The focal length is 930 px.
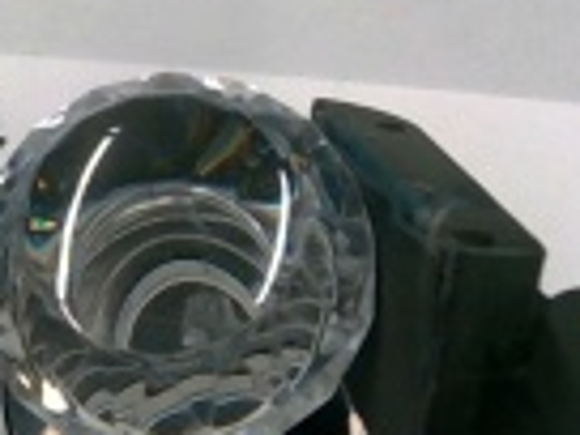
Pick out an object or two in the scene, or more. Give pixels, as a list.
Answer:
- faceted clear crystal knob (176, 279)

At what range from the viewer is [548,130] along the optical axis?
0.15m

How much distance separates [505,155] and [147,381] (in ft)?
0.28

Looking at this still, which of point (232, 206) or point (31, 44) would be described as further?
point (31, 44)

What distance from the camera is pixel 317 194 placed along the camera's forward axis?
9.4cm

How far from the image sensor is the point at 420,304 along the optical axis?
87 mm

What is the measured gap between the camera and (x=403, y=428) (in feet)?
0.30

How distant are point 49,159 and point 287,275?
0.087 feet

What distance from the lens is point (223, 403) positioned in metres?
0.09

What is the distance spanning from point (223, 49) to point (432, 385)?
0.09m

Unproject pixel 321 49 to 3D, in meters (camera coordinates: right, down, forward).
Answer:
(0.005, -0.028, 0.160)

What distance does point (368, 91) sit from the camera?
157mm

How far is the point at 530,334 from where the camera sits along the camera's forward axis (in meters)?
0.09

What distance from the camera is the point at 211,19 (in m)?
0.16

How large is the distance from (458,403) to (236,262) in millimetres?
24

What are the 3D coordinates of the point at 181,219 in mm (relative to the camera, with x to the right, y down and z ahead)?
(-11, 0, 92)
